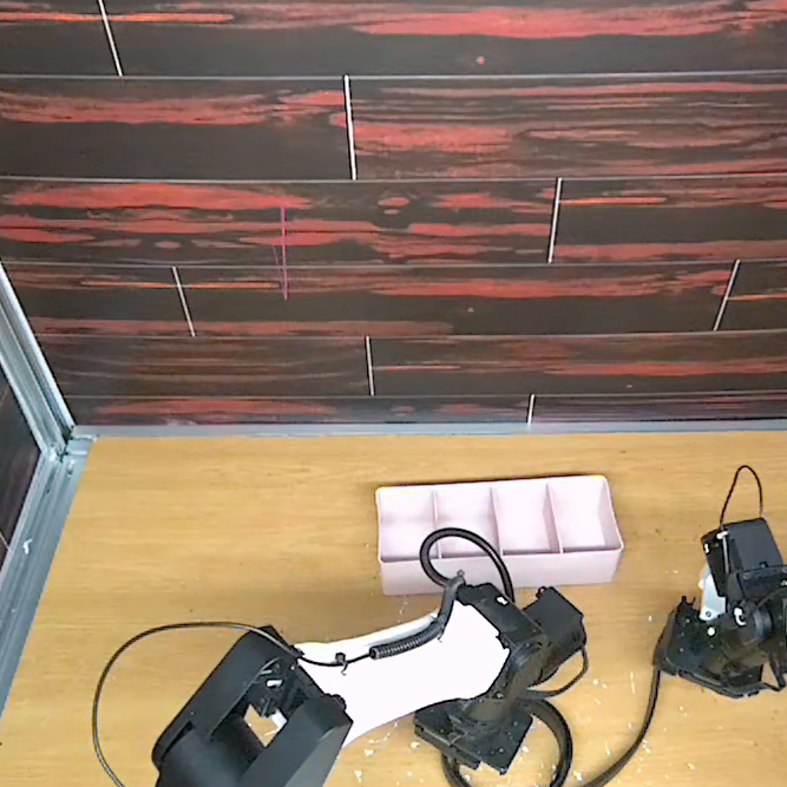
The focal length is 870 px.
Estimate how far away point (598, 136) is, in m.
0.913
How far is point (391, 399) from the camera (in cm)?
122.0
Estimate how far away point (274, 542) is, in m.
1.118
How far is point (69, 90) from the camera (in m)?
0.884
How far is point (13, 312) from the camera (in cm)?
109.5
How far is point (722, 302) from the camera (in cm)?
108.8
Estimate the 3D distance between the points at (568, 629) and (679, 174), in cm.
52.7
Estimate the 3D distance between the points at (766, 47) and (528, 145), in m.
0.245
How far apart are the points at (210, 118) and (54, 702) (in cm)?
65.5
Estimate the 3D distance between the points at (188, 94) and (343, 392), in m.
0.426
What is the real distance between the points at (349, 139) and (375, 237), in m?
0.116
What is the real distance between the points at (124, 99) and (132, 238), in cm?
17.0
